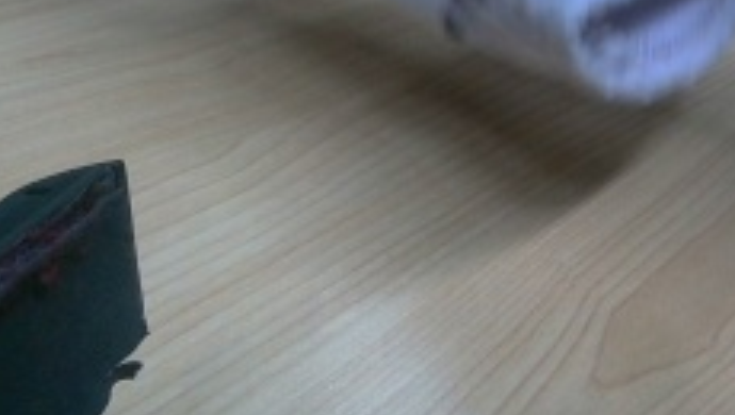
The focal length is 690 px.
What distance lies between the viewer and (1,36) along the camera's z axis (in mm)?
275

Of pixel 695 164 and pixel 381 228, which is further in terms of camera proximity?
pixel 695 164

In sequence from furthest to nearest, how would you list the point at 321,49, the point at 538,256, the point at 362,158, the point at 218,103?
the point at 321,49 → the point at 218,103 → the point at 362,158 → the point at 538,256

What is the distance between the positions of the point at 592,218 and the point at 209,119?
12.8cm

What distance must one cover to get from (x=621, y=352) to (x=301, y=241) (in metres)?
0.086

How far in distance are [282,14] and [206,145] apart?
0.101 metres

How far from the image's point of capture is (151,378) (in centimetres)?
15.4

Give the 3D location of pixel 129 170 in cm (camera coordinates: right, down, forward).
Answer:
(-7.1, -1.1, 21.2)

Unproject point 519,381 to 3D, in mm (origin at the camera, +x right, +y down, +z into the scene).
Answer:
(34, 39, 155)

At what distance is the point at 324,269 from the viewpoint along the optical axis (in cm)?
18.1

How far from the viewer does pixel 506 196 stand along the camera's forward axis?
206 mm

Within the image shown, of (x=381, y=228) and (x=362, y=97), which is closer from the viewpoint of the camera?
(x=381, y=228)

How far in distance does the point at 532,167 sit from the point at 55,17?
8.13 inches

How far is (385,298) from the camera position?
174mm

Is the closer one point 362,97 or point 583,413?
point 583,413

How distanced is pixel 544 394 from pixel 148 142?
143 millimetres

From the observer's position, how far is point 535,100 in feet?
0.819

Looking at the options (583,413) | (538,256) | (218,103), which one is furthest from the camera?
(218,103)

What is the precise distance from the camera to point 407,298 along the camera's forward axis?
6.84 inches

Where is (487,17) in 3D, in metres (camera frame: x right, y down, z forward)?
(0.030, -0.048, 0.170)

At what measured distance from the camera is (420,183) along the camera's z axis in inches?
8.27

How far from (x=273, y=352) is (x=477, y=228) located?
0.225 feet

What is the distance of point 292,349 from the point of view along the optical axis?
161 millimetres
